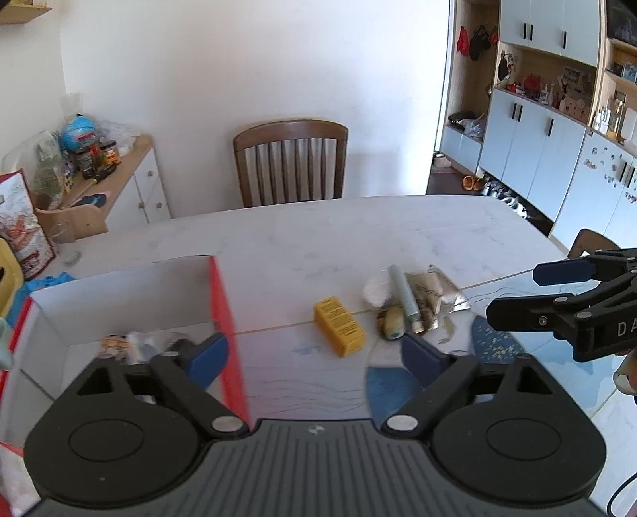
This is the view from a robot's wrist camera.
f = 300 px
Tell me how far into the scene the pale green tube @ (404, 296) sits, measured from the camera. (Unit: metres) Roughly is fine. around 0.36 metres
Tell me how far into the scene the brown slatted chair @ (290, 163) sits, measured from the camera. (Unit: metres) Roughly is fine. around 1.16 metres
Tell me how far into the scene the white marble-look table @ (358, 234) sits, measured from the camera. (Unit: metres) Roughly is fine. around 0.53 metres
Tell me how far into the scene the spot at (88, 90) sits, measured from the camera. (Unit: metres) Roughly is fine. around 0.75 metres
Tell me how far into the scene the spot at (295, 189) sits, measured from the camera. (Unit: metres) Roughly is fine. around 1.24 metres
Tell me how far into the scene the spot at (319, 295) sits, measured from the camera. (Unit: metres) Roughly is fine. around 0.42 metres
